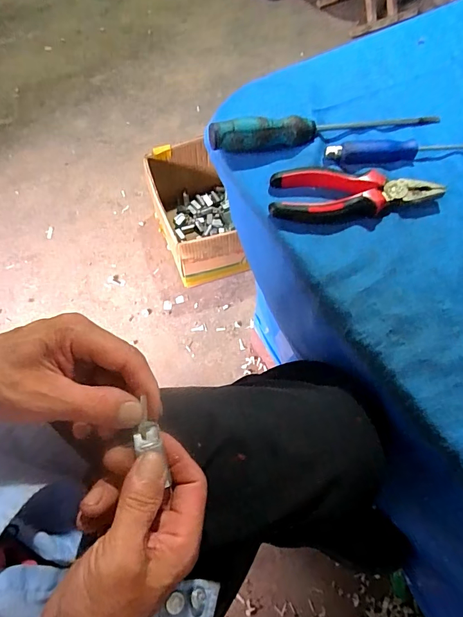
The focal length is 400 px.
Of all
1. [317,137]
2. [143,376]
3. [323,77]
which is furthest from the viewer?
[323,77]

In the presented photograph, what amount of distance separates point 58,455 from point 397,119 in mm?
459

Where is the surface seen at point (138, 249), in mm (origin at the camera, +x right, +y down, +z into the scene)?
(-261, -167, 1116)

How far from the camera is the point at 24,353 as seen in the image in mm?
252

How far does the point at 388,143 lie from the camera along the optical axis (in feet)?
1.30

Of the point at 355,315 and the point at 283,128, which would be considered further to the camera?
the point at 283,128

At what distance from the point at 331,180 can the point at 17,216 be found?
1061mm

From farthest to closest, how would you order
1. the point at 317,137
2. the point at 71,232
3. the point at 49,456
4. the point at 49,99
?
the point at 49,99
the point at 71,232
the point at 317,137
the point at 49,456

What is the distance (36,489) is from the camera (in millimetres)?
263

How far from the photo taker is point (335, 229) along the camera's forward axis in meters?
0.37

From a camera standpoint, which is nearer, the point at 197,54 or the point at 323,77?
the point at 323,77

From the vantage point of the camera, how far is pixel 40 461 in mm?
308

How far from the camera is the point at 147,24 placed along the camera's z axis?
5.048ft

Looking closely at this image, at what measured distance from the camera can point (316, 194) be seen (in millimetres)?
384

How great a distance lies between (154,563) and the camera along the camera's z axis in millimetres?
243

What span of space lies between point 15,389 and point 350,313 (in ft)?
0.82

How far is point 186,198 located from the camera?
1152 millimetres

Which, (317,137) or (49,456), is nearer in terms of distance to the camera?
(49,456)

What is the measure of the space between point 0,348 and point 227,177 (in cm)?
26.5

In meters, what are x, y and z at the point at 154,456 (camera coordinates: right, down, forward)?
(-0.052, 0.098, 0.265)

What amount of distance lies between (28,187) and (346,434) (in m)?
1.20

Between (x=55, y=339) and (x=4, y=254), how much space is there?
1.00 metres

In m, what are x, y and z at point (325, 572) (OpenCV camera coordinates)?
(0.187, 0.529, 0.796)
